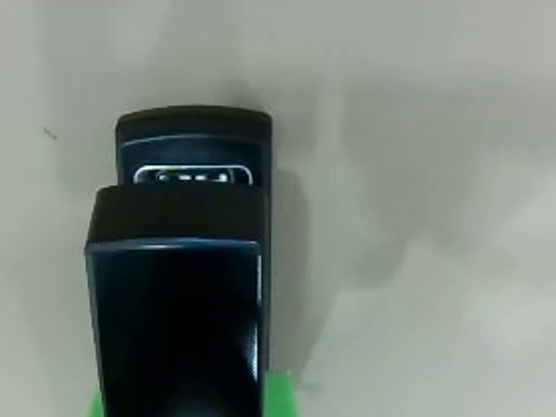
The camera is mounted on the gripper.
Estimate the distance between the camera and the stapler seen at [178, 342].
11.9 cm
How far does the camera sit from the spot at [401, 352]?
16.6 cm
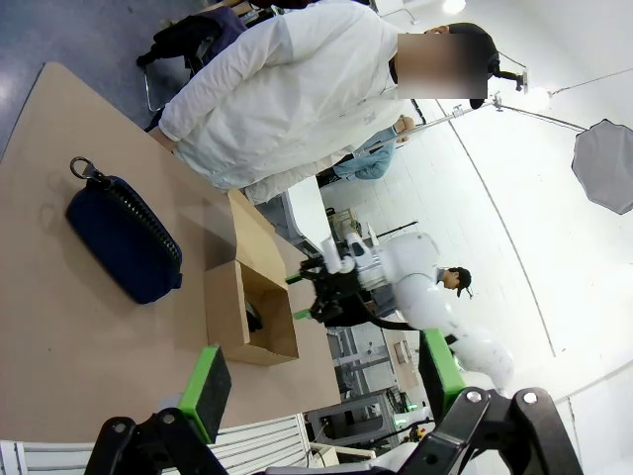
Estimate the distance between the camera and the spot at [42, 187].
39.9 cm
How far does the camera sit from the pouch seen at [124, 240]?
47.2 cm
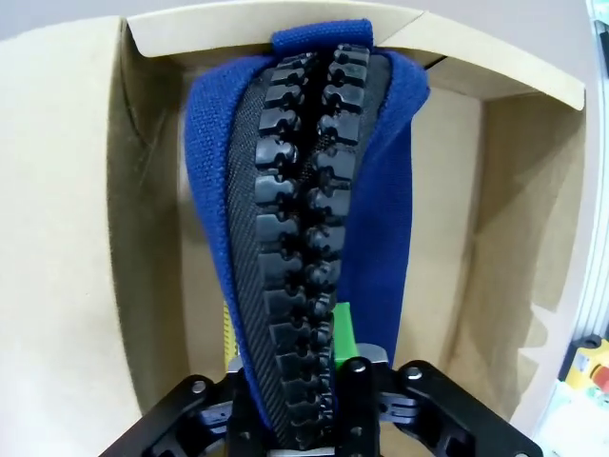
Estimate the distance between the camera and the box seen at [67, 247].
9.5 cm
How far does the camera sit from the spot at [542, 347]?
14.0 cm
